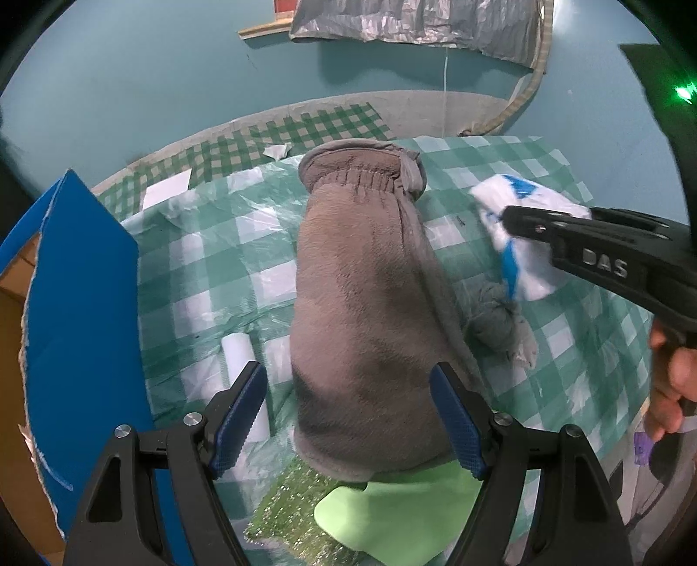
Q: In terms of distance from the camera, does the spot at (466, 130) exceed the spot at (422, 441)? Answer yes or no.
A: yes
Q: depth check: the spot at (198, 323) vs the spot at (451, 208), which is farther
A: the spot at (451, 208)
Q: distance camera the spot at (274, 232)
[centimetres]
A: ~20.1 cm
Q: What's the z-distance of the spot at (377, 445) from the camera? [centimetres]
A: ~11.6 cm
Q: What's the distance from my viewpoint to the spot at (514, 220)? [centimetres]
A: ~13.6 cm
